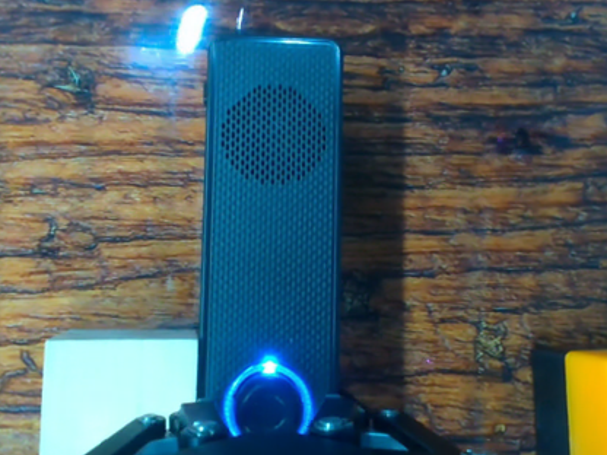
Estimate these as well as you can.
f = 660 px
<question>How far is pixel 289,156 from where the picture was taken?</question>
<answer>28.1 cm or so.</answer>
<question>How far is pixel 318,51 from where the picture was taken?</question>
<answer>28.6 cm or so.</answer>
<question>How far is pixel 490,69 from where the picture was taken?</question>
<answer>36.5 cm or so.</answer>
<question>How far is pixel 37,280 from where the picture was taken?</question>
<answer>31.0 cm or so.</answer>
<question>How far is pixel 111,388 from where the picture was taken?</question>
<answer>25.9 cm or so.</answer>
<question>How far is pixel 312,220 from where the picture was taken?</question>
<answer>27.9 cm or so.</answer>
